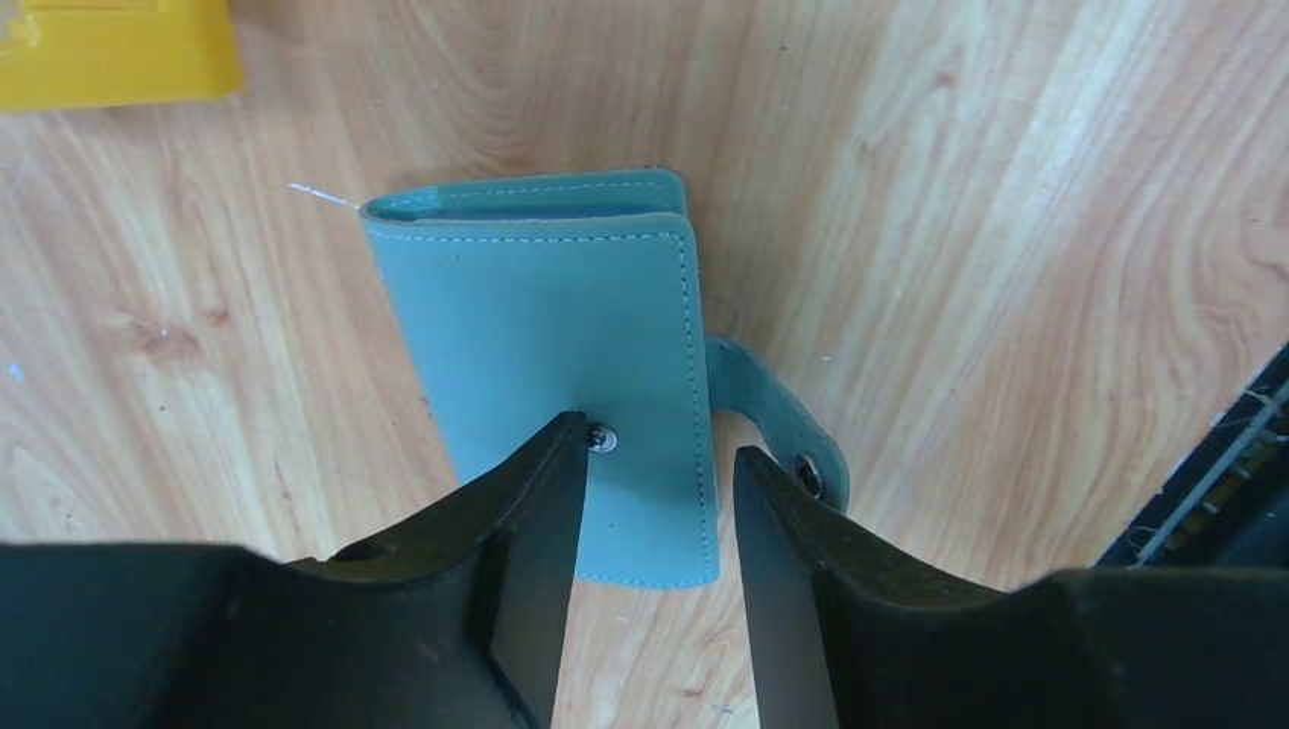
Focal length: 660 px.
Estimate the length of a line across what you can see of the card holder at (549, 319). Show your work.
Real size ≈ 11.2 cm
Opposite edges: (495, 179), (711, 580)
Size in the image = √((711 - 495)² + (580 - 179)²) = 455 px
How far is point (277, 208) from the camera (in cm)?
16.8
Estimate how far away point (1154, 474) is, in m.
0.151
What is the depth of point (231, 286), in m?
0.186
